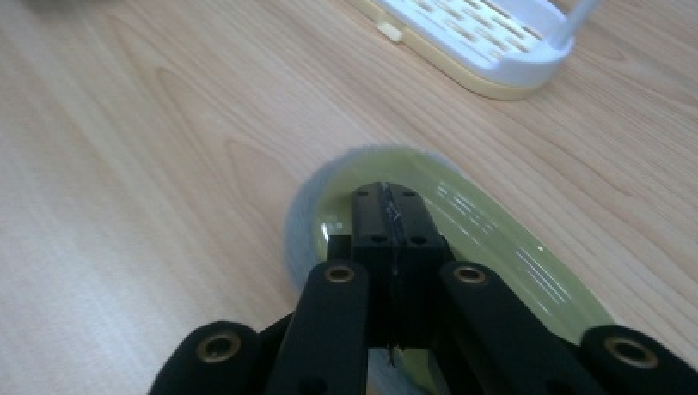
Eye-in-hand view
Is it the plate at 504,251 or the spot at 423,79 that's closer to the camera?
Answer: The plate at 504,251.
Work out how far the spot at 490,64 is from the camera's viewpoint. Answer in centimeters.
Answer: 19.2 centimeters.
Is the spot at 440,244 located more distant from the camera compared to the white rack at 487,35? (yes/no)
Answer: No.
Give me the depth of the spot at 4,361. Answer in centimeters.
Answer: 12.0 centimeters.
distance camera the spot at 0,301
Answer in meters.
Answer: 0.129 meters.
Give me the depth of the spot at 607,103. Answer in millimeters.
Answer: 213 millimeters.
